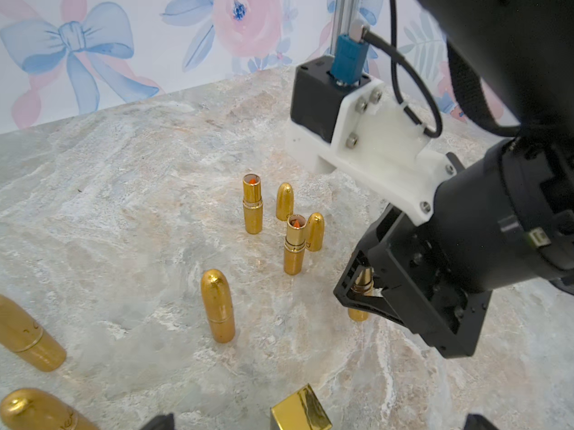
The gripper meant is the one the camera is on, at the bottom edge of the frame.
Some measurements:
**Question:** If the end effector wanted to touch the square gold case @ (x=300, y=429), how should it shift along each of its own axes in m? A rough figure will do. Leave out the unit. Use signs: + is left and down and forward.
**Answer:** [0.01, 0.05, 0.03]

